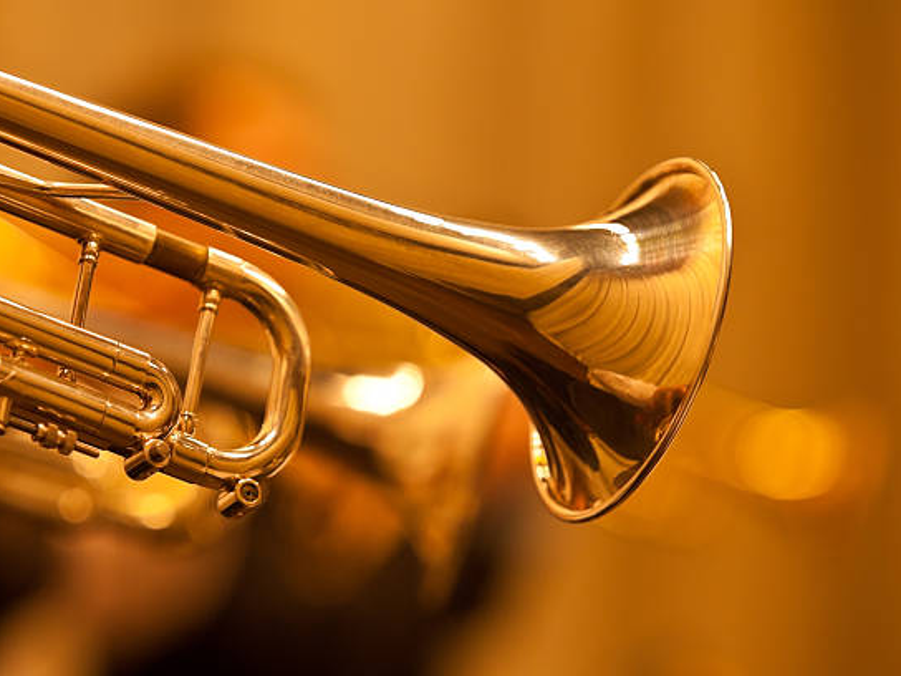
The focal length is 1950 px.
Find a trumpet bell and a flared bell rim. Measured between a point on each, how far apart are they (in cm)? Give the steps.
Trumpet bell: pixel (620, 335), depth ≈ 62.6 cm
Flared bell rim: pixel (699, 370), depth ≈ 61.2 cm
Gap in the image plane ≈ 2.6 cm
Depth gap = 62.6 − 61.2 = 1.4 cm
Straight-line distance = √(gap in the image plane² + depth gap²) = √(2.6² + 1.4²) = 3.0 cm
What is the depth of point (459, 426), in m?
0.902
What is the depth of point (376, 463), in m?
0.880
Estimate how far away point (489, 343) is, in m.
0.624
